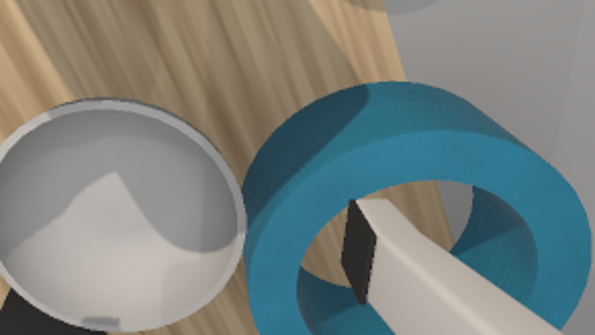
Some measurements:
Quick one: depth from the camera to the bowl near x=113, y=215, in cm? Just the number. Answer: 22.6
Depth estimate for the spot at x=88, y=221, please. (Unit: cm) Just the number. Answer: 22.5
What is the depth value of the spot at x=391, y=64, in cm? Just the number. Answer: 22.2
